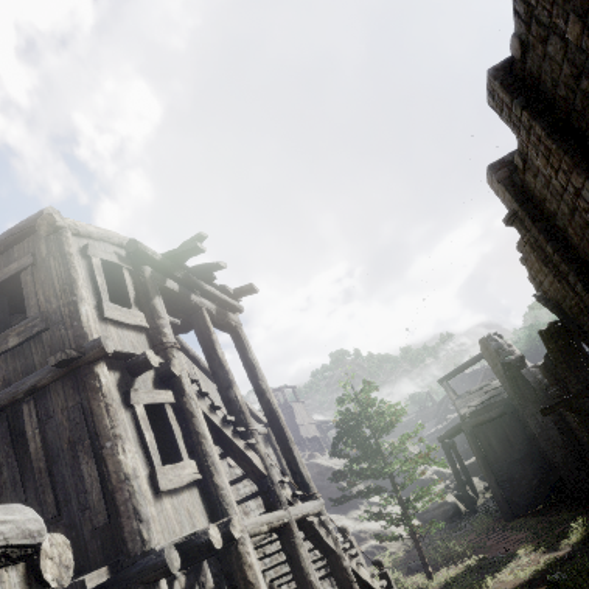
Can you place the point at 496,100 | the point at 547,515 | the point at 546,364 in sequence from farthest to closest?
1. the point at 547,515
2. the point at 546,364
3. the point at 496,100

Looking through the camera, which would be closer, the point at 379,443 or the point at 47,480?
the point at 47,480

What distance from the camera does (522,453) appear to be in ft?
92.8

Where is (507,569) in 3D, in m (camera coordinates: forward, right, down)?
(19.73, 7.62, 9.87)

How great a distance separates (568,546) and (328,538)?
1264cm

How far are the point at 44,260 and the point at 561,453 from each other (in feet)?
82.6

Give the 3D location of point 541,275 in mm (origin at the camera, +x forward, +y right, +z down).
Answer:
(17137, 8104, -716)

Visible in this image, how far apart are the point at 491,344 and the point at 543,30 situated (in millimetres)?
20006

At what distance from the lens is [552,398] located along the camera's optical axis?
2251cm

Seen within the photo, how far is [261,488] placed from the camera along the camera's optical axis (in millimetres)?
10435

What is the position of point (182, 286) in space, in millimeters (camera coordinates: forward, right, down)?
(11304, -2612, -220)

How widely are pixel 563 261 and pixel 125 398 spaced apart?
40.4 feet

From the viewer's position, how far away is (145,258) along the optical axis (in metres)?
10.1

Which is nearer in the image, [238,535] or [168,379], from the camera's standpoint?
[238,535]

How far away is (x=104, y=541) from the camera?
20.7 feet

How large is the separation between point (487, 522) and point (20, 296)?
27065mm

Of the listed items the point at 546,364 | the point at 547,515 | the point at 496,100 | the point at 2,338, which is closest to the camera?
the point at 2,338

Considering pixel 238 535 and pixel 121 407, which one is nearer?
pixel 121 407

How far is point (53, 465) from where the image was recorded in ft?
22.4

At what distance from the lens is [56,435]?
6.92m

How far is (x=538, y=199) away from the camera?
14.4 m

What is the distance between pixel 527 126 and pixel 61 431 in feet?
35.2

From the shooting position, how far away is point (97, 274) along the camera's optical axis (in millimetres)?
8448
